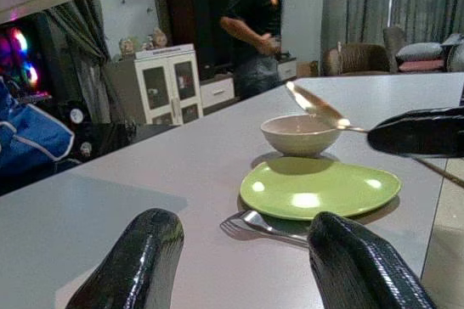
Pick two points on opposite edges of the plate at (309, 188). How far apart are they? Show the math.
True span ≈ 21.2 cm
Endpoints: (241, 185), (396, 194)
Span in pixels = √((396 − 241)² + (194 − 185)²) = 155 px
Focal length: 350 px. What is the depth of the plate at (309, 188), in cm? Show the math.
Distance from the camera = focal length × true span ÷ span in pixels = 350 × 21.2 ÷ 155 = 47.9 cm
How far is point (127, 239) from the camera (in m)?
0.080
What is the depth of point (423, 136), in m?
0.236
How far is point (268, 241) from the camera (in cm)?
40.1
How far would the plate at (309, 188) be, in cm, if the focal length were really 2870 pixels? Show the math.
Distance from the camera = focal length × true span ÷ span in pixels = 2870 × 21.2 ÷ 155 = 392.5 cm
